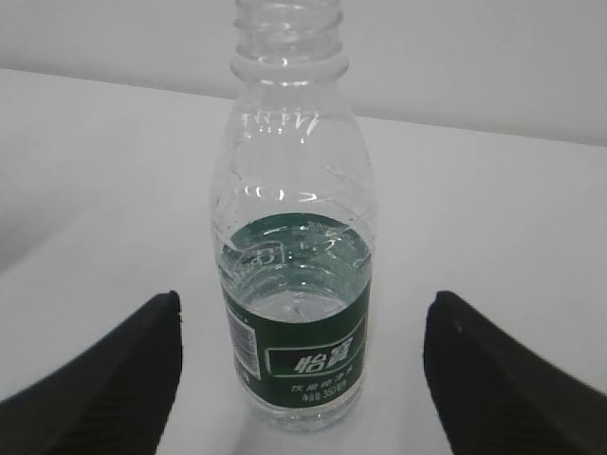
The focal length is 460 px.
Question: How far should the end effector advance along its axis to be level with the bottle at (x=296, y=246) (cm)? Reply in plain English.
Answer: About 3.2 cm.

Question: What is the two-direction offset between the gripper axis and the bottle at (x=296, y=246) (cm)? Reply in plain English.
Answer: 0.1 cm left and 0.1 cm up, then it's aligned.

